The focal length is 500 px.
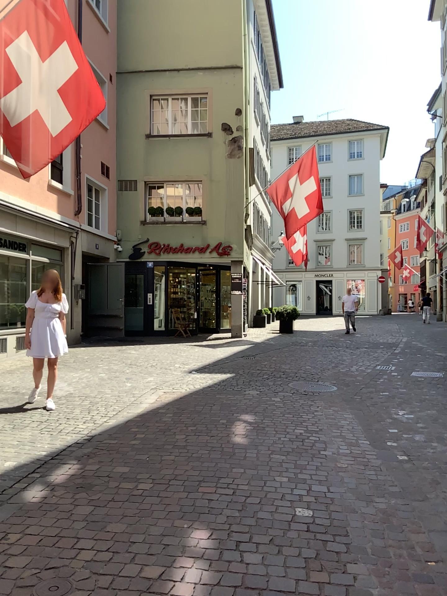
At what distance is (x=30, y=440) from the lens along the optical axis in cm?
454

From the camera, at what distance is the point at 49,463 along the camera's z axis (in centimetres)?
399

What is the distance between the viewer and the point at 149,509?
3123 mm

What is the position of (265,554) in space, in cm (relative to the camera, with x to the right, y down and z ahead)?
(21, 135, 260)

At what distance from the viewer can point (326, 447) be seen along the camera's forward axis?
14.3 feet

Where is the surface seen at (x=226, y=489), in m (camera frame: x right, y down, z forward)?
(0.01, 1.35, 3.46)

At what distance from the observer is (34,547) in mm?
2688

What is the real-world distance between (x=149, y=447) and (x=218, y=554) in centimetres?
186

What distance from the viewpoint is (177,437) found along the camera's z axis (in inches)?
180

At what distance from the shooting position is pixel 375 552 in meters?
2.66

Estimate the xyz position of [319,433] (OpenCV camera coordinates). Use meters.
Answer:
(0.90, 1.31, 4.73)

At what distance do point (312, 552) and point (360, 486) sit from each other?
3.46 feet

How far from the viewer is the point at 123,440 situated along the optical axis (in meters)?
4.53

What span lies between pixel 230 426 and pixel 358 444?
4.04ft

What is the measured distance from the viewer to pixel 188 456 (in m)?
4.11
